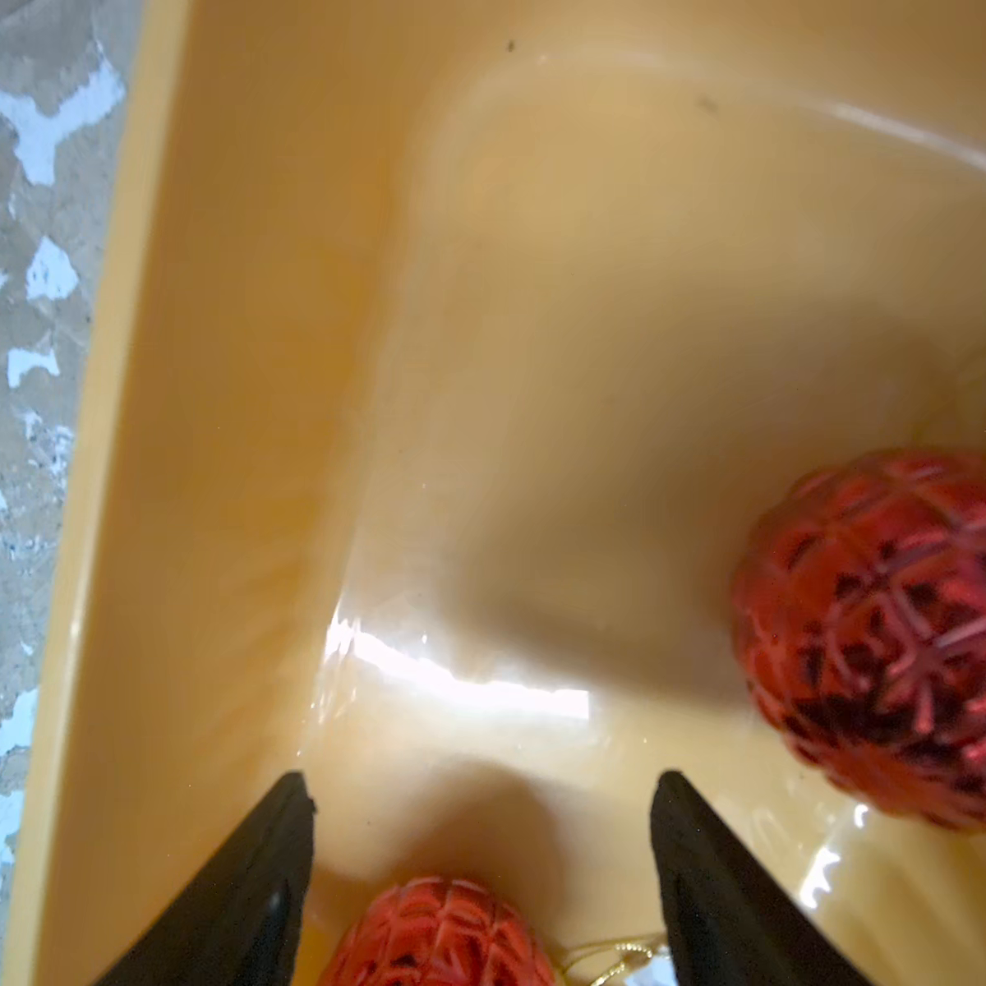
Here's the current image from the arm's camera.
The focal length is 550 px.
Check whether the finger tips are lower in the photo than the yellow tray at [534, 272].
Yes.

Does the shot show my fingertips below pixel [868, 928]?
No.

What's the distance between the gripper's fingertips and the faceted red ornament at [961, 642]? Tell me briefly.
roughly 7.4 centimeters

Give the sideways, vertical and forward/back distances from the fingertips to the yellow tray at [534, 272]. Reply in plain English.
1.1 centimeters right, 7.4 centimeters up and 6.2 centimeters forward to reach the yellow tray.

